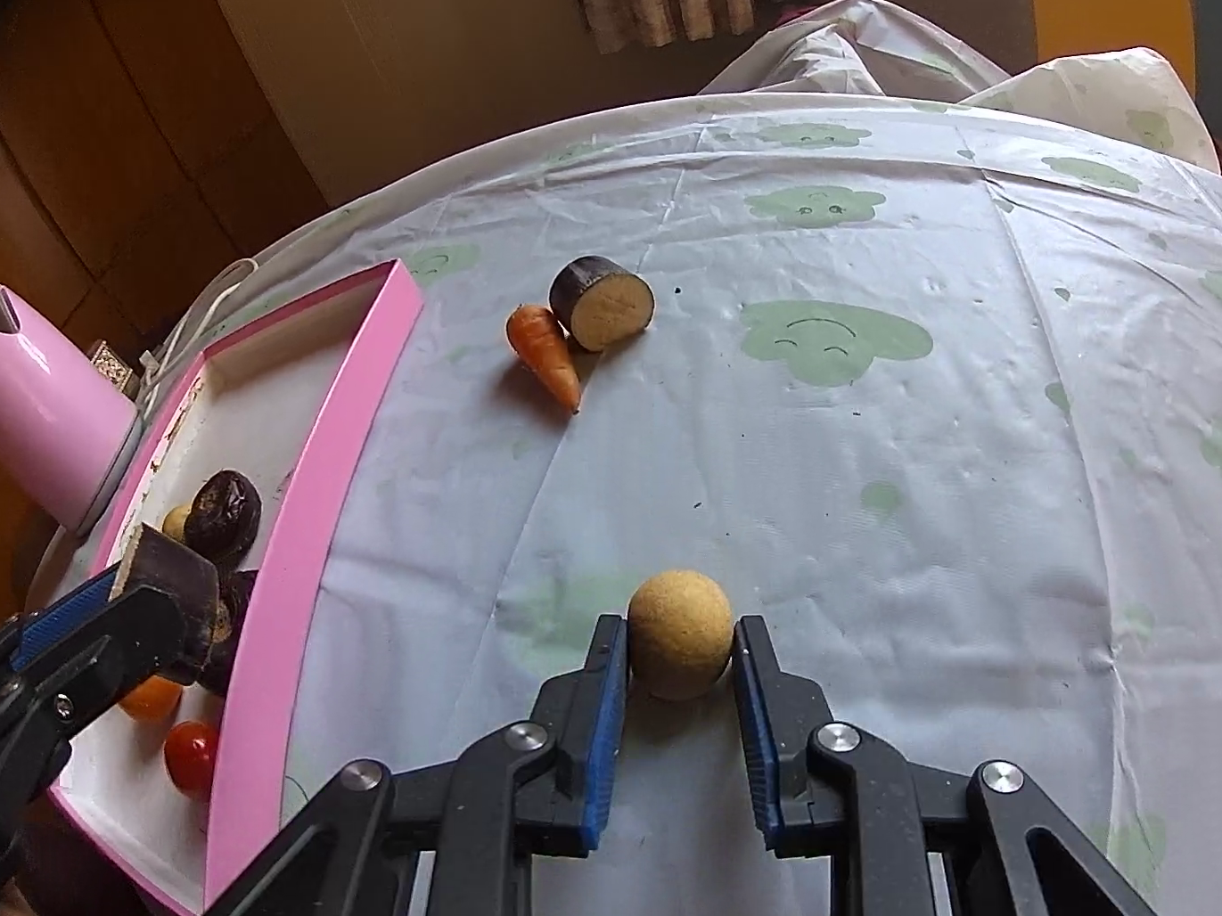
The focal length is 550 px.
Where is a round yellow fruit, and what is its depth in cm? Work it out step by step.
Location: (679, 612)
Edge pixels: (628, 635), (731, 635)
Size in the image = 731 - 628 = 103 px
Actual size: about 2.2 cm
Depth = focal length * actual size / size in the image = 550 * 2.2 / 103 = 11.7 cm
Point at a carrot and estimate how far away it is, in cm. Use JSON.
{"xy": [530, 331], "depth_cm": 19.3}
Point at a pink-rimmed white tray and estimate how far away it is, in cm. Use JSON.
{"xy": [278, 403], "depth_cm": 24.1}
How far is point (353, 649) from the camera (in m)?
0.149
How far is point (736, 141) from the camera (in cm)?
28.8
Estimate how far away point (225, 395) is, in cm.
26.8
